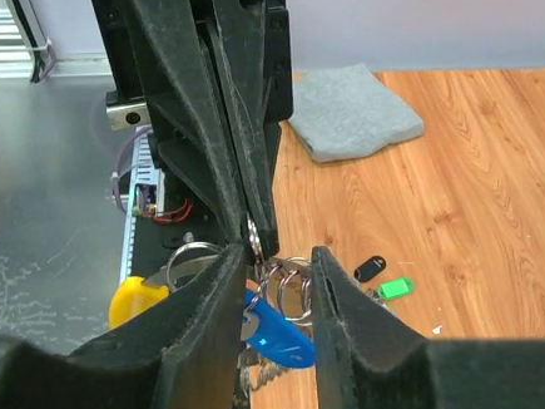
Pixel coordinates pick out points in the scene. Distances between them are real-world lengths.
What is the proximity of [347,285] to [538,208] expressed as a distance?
686 mm

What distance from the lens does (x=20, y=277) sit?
1.976ft

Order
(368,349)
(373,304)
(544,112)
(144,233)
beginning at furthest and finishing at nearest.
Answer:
(544,112) → (144,233) → (373,304) → (368,349)

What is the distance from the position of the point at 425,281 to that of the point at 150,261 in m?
0.347

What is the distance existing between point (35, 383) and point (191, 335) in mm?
44

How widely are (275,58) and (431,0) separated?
745 mm

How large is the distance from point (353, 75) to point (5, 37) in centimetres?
62.2

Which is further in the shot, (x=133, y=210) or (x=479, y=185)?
(x=479, y=185)

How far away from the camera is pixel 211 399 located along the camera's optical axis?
9.2cm

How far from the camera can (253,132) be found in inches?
6.02

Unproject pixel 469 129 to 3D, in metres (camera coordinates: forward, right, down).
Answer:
(0.778, 0.322, -0.122)

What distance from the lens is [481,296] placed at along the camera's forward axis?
60.2 centimetres

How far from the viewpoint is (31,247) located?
627 millimetres

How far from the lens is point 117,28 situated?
0.577 ft

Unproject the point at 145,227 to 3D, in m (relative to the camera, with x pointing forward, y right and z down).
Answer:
(0.647, -0.164, 0.030)

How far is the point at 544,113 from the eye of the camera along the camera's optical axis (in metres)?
0.809

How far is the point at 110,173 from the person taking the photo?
70.4 cm

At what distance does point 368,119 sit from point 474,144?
176 millimetres

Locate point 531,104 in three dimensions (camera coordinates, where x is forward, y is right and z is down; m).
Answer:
(0.822, 0.454, -0.174)

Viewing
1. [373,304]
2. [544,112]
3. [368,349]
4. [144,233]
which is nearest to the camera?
[368,349]

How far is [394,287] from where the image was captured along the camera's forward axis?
602mm

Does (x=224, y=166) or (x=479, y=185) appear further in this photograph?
(x=479, y=185)

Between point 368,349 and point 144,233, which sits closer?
point 368,349
